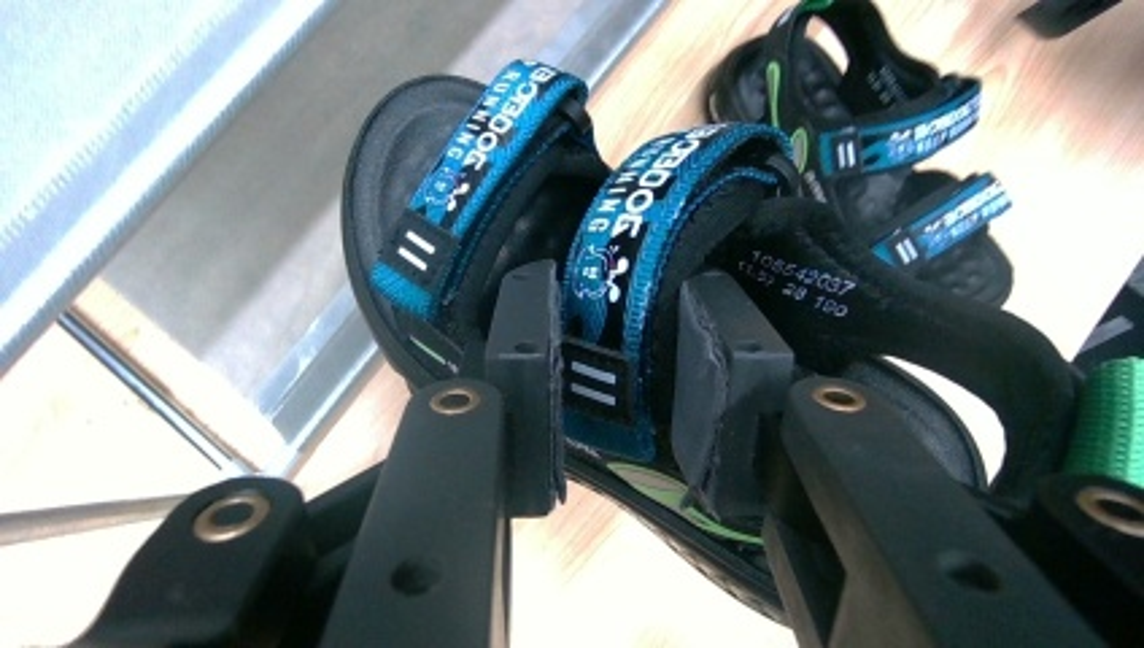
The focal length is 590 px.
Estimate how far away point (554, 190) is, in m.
0.144
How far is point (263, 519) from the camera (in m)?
0.061
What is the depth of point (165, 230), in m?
0.336
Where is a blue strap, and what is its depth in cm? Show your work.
Location: (495, 144)
Opposite edges: (391, 298), (553, 69)
Size in the image = sqrt((553 - 391)^2 + (298 - 69)^2) = 281 px
Actual size ≈ 6.4 cm
Depth = focal length * actual size / size in the image = 590 * 6.4 / 281 = 13.4 cm
